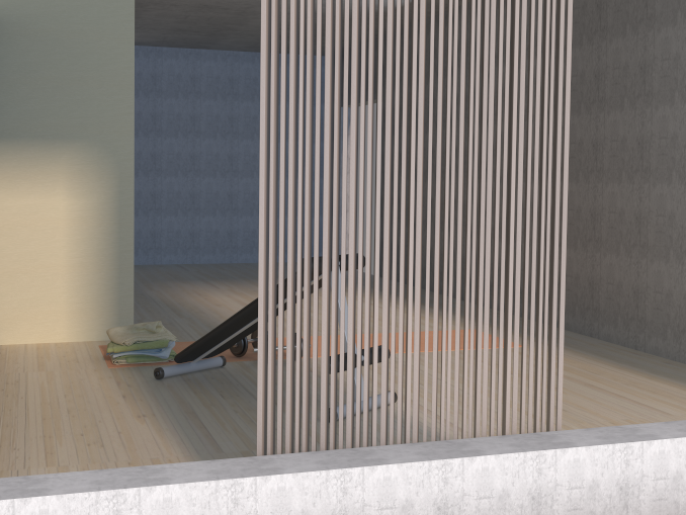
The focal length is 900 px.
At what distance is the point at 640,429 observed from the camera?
3214mm

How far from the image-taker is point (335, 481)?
2702mm

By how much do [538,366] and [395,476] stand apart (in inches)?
27.8

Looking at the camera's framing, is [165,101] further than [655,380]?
Yes

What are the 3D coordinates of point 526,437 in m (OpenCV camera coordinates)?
(0.62, 0.61, 3.08)

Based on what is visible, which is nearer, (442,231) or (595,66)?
(595,66)

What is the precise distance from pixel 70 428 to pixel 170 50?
8.05 meters

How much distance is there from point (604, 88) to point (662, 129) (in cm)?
69

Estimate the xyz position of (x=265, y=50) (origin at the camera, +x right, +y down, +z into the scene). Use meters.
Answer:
(-0.24, -0.64, 2.72)

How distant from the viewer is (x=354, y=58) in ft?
9.27

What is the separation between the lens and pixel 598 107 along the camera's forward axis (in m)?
6.45

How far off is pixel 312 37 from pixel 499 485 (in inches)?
60.3

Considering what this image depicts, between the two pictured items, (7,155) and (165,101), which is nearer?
(7,155)

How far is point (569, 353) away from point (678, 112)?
1684 millimetres

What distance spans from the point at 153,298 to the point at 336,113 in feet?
18.8

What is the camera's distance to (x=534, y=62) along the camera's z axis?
722 centimetres

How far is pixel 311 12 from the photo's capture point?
9.09 feet

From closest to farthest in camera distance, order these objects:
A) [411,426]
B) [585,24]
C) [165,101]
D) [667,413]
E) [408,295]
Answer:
[408,295] < [411,426] < [667,413] < [585,24] < [165,101]

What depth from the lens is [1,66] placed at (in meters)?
5.73

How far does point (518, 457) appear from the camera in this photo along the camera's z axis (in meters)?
2.91

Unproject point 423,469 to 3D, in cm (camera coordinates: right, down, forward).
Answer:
(25, 65, 280)

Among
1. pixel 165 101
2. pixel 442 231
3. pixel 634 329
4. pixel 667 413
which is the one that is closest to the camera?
pixel 667 413

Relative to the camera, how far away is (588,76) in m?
6.56
